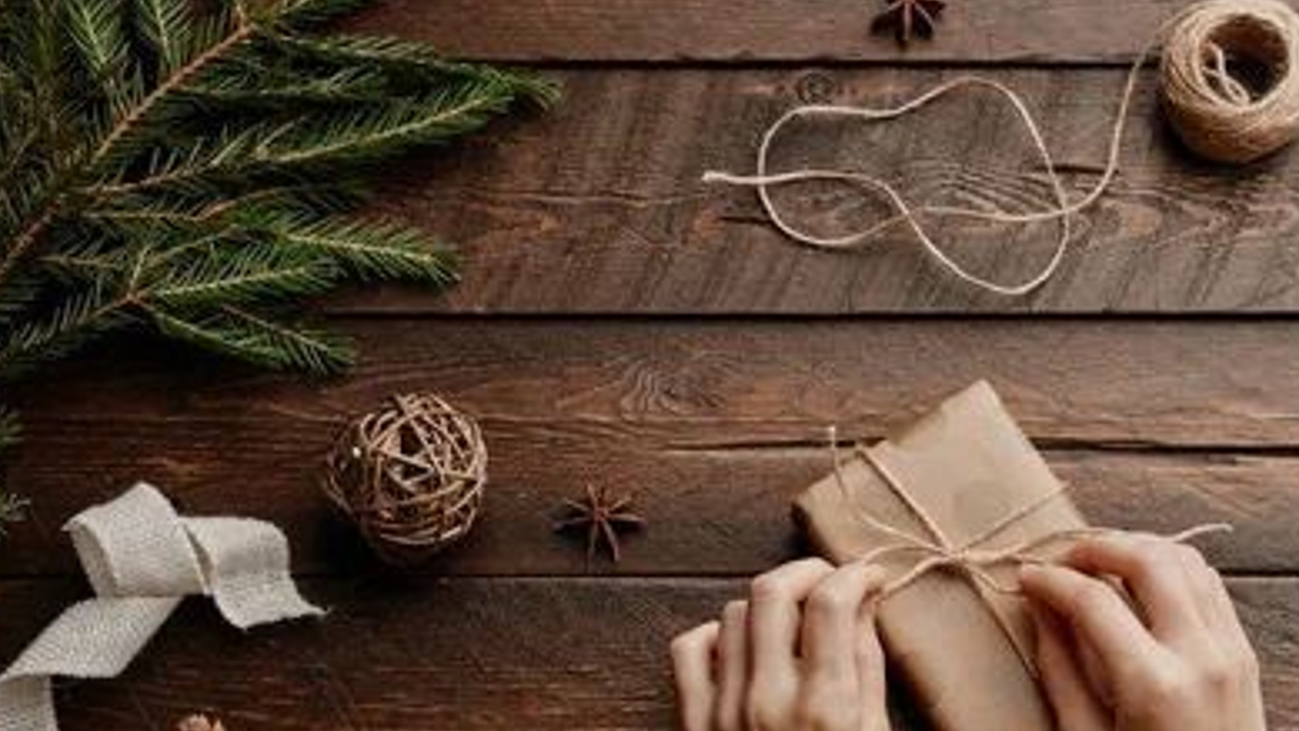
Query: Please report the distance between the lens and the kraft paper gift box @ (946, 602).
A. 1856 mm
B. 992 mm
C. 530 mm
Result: B
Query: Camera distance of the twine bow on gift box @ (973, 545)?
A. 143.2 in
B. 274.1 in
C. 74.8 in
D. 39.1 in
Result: D
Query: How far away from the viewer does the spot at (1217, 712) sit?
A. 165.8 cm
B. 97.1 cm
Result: B
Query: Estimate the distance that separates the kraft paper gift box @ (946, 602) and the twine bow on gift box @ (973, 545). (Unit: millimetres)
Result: 24 mm.
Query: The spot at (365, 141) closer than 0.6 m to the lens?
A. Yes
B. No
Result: B
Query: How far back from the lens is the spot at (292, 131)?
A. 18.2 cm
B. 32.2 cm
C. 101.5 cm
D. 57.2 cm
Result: C
